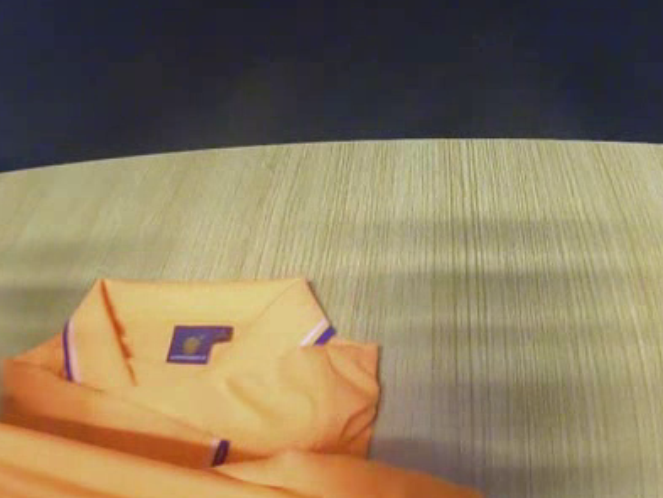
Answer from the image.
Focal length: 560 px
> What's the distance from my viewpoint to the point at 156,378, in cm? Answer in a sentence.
The z-distance from the camera to the point at 156,378 is 29.3 cm.
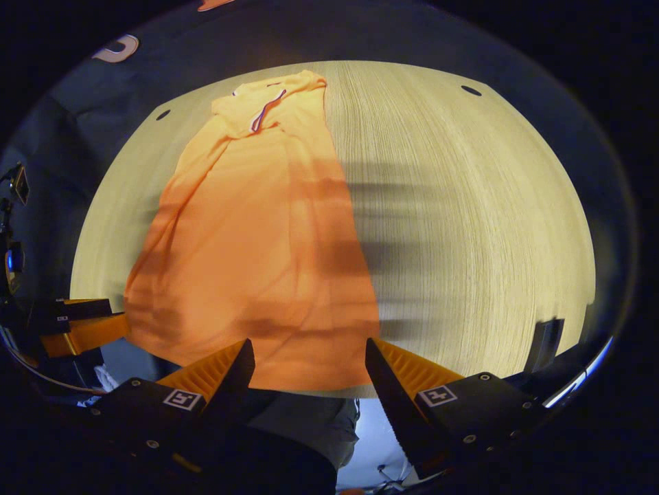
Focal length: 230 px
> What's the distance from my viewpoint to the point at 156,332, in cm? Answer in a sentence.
The z-distance from the camera to the point at 156,332 is 18.7 cm.
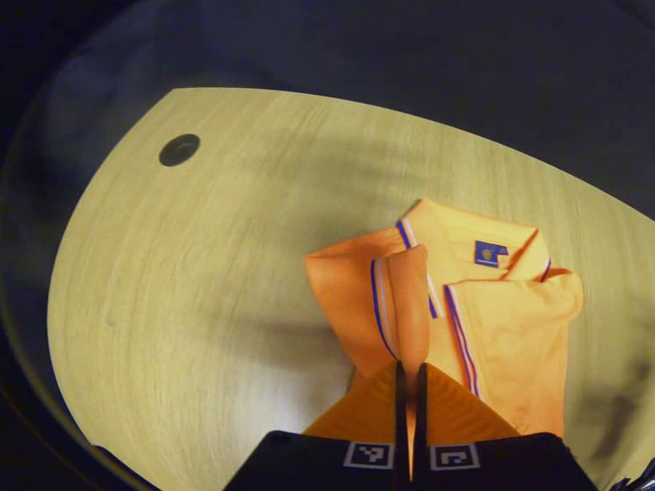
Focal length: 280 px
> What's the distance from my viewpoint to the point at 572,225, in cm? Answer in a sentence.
The z-distance from the camera to the point at 572,225 is 26.7 cm.
